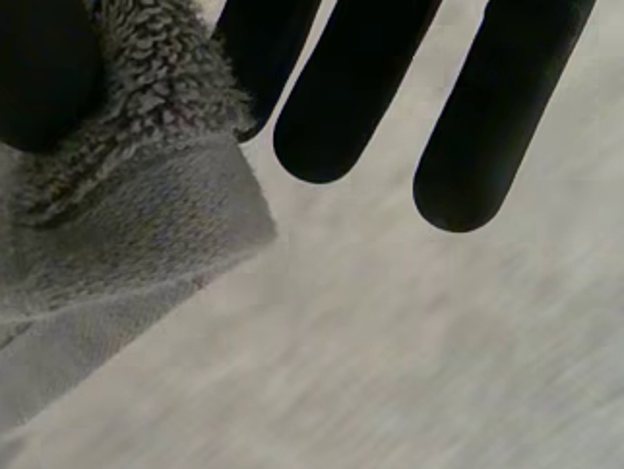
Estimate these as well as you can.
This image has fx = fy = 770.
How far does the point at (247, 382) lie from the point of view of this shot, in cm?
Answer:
About 55.5 cm
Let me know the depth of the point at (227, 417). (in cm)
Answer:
About 55.3 cm
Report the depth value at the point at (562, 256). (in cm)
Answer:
About 59.5 cm
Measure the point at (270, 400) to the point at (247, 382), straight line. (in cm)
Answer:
About 2.1 cm
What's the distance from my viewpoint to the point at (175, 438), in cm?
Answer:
About 54.6 cm
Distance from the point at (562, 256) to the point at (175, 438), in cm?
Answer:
About 31.6 cm
